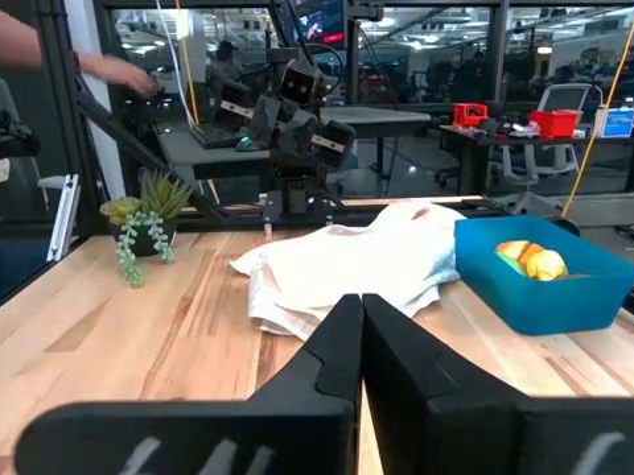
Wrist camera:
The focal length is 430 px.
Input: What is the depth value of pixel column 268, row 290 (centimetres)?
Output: It's 47.2 centimetres away.
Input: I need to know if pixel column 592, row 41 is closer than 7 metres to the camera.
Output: yes
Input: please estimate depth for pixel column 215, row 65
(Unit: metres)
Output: Close to 0.594 metres.
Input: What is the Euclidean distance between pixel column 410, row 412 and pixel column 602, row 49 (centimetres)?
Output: About 451.4 centimetres.
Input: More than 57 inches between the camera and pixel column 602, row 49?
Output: yes
